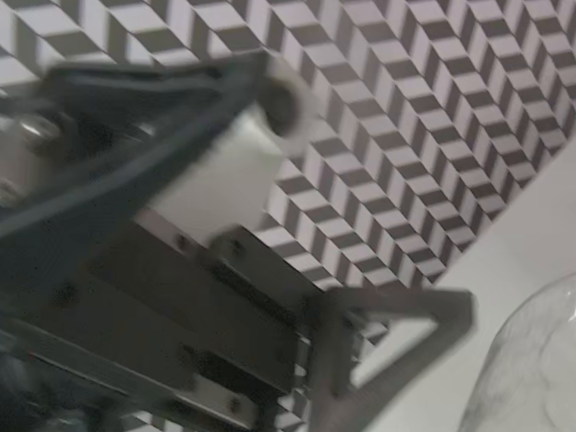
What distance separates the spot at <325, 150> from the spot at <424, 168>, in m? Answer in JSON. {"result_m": 0.113}
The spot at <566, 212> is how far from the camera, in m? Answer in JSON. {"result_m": 0.466}
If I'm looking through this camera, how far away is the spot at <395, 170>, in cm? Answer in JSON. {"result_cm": 53.1}
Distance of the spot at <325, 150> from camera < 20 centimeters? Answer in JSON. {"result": false}
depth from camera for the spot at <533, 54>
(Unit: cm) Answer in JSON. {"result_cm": 53.1}
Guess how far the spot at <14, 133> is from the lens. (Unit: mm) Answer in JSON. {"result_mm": 141}
